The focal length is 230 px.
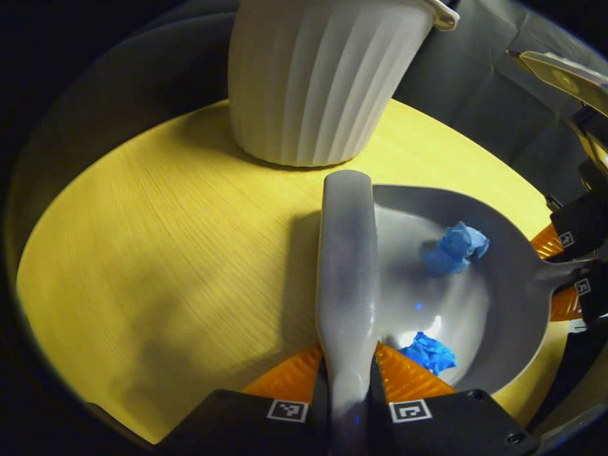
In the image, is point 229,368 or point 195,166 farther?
point 195,166

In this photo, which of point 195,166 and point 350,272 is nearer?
point 350,272

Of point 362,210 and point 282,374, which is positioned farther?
point 362,210

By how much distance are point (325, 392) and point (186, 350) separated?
115 millimetres

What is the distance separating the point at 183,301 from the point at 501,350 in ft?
0.85

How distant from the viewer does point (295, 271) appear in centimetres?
17.5

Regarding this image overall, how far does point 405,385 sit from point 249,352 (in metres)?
0.10

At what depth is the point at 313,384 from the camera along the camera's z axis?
8.0 centimetres

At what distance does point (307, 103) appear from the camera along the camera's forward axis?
0.17 m

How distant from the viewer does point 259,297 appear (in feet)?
0.53

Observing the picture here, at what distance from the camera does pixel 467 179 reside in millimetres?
289

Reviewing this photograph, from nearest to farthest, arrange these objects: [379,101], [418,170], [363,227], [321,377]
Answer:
1. [321,377]
2. [363,227]
3. [379,101]
4. [418,170]

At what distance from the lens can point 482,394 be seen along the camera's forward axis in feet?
0.14

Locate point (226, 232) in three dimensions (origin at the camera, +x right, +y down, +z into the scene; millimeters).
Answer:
(-68, 3, 193)

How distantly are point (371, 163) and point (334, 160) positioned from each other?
0.06 metres

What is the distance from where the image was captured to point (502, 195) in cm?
27.8

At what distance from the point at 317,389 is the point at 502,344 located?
0.521 ft

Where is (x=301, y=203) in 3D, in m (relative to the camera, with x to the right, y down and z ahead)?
(-0.003, -0.026, 0.217)

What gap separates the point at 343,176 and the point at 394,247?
82 millimetres

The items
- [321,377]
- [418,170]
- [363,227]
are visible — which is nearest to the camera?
[321,377]

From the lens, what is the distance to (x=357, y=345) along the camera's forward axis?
9.0 centimetres

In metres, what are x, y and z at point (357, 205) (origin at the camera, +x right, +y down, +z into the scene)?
(0.032, -0.016, 0.134)

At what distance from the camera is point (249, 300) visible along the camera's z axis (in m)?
0.16
